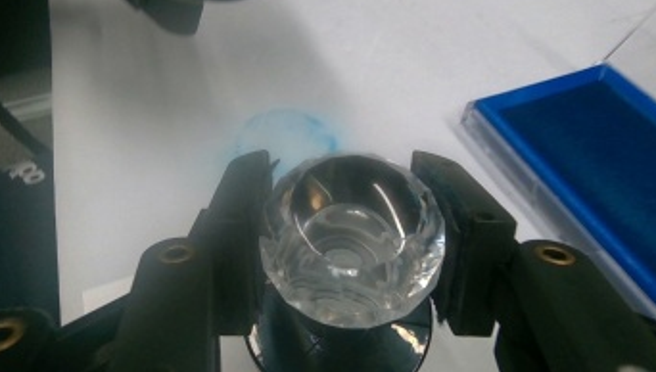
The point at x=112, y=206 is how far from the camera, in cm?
17.5 cm.
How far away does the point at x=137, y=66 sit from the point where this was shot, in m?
0.229 m.
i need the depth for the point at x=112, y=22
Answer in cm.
25.2 cm.
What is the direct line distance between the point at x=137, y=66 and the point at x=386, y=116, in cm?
14.3 cm.
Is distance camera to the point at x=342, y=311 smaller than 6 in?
Yes.
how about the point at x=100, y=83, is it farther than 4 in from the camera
Yes.
